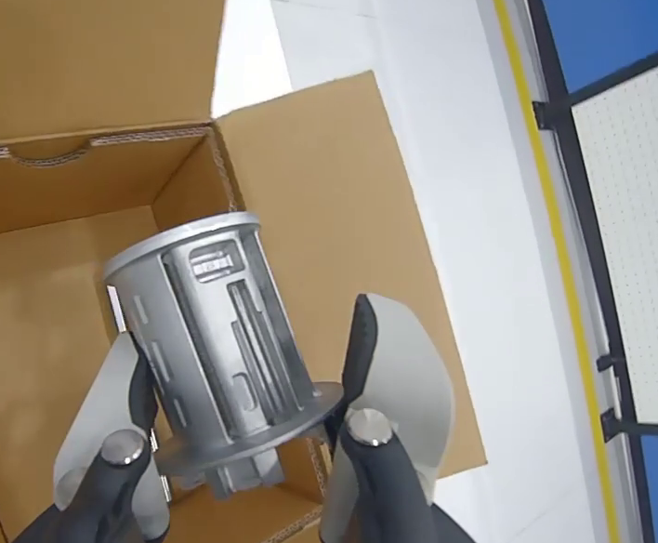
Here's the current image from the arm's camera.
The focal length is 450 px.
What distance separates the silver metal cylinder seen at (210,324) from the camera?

10.2 centimeters

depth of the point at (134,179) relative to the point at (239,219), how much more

25.2 centimeters

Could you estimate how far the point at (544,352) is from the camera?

200.6 centimeters

